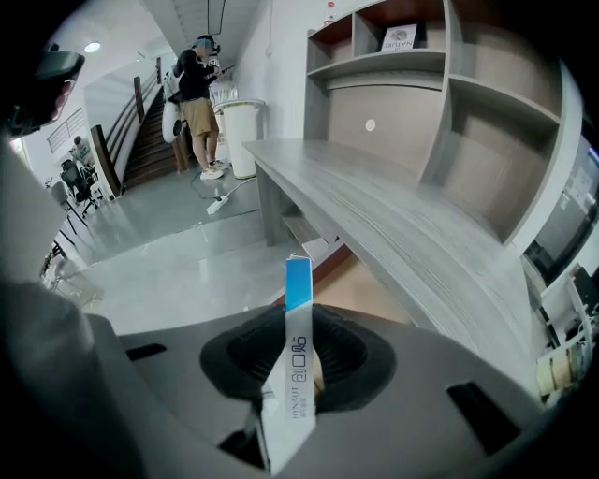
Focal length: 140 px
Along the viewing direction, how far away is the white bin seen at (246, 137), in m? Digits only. 1.14
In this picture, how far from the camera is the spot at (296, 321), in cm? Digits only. 10
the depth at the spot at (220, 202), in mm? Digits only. 941
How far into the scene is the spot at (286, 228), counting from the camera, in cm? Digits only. 100
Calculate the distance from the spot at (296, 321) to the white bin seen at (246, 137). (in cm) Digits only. 154
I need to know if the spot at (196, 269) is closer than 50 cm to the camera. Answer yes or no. no
